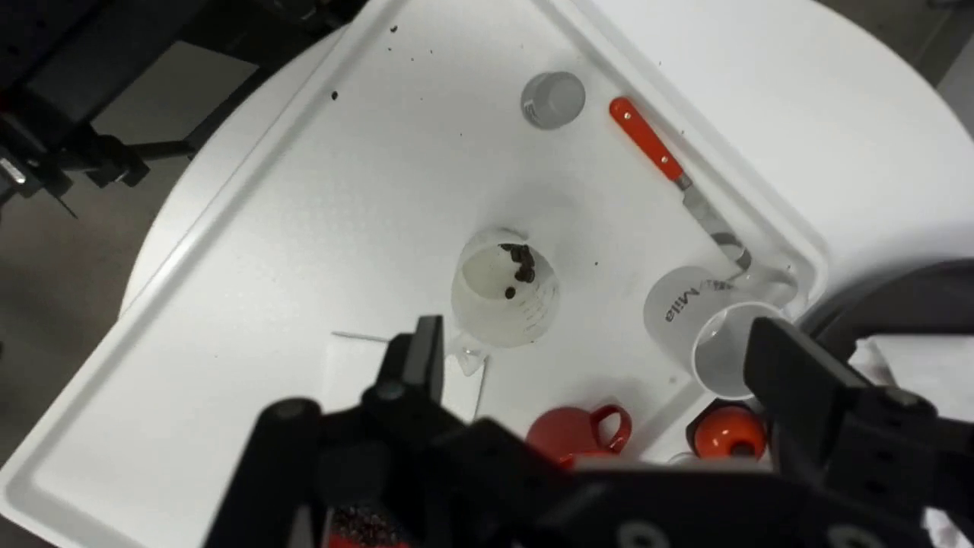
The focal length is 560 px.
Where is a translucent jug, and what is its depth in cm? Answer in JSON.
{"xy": [507, 316], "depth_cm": 47.9}
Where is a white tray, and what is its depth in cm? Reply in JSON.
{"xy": [304, 250], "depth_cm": 48.0}
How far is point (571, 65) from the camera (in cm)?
45.9
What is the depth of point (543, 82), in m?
0.447
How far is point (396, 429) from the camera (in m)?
0.106
